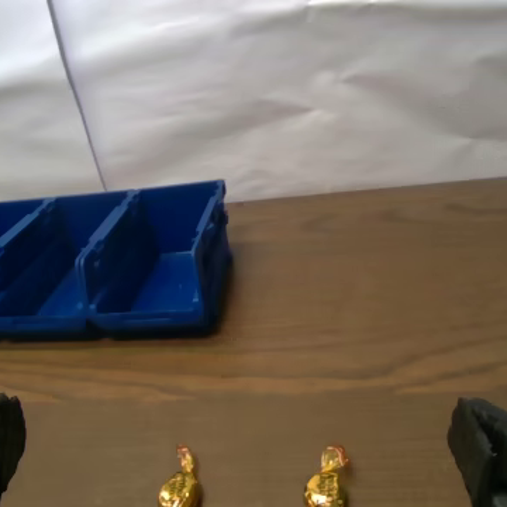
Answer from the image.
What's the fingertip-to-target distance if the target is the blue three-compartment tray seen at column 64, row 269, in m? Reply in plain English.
From the fingertips, the distance to the blue three-compartment tray seen at column 64, row 269 comes to 0.445 m.

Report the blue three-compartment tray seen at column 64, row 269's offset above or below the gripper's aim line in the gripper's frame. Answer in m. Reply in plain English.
In the end effector's frame, the vertical correction needed to align with the blue three-compartment tray seen at column 64, row 269 is 0.175 m down.

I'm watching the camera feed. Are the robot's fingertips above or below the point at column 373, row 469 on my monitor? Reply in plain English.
In the 2D image, the robot's fingertips are above the point at column 373, row 469.

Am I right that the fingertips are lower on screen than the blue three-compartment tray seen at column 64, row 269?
Yes.

